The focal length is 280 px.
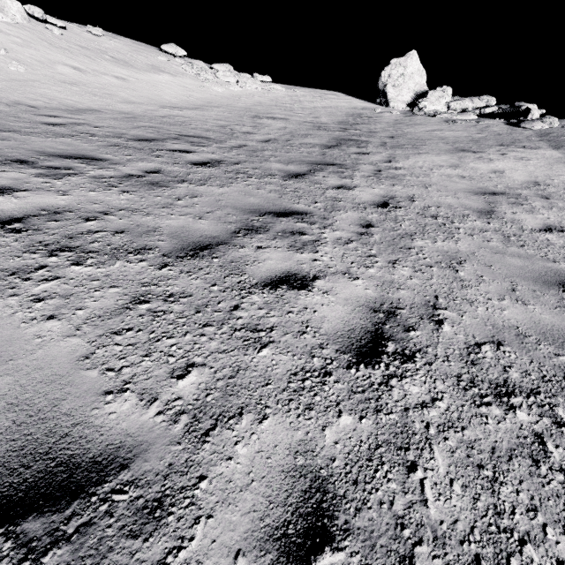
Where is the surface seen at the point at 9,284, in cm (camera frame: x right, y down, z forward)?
(-227, 2, 235)

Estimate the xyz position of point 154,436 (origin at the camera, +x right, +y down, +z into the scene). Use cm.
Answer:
(-71, 85, 155)

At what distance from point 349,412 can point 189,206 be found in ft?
12.0

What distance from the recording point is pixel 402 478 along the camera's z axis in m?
1.55

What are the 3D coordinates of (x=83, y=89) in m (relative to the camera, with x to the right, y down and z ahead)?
(-7.67, -7.44, 10.89)

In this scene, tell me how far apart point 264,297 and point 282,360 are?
2.46ft

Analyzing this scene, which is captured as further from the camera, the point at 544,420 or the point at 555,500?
the point at 544,420

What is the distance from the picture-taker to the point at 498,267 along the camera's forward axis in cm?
388

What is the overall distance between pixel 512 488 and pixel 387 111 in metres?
19.9

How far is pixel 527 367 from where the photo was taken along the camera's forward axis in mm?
2361

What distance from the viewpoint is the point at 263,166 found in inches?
272

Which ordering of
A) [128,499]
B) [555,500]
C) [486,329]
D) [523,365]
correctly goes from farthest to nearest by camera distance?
1. [486,329]
2. [523,365]
3. [555,500]
4. [128,499]

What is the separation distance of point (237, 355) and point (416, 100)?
21.7 metres

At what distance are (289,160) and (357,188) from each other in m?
2.41

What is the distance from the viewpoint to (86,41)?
49.1 feet

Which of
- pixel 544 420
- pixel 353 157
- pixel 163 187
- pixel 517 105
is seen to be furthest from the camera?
pixel 517 105

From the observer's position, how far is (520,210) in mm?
6152

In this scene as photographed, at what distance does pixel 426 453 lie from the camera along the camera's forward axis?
1.68 metres

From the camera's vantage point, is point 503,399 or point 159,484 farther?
point 503,399

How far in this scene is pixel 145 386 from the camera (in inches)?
70.3

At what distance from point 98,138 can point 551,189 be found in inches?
469

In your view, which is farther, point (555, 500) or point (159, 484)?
point (555, 500)

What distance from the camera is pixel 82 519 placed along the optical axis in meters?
1.24
